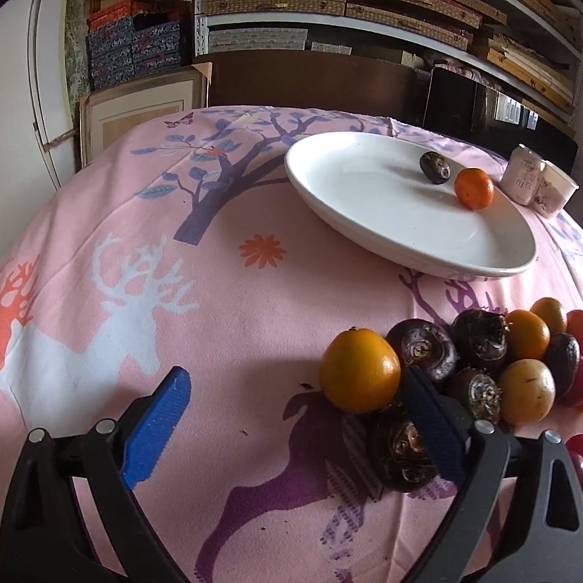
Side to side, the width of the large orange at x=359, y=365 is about 0.035 m.
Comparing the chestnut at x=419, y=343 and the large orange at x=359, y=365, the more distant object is the chestnut.
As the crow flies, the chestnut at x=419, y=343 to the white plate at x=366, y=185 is 0.187 m.
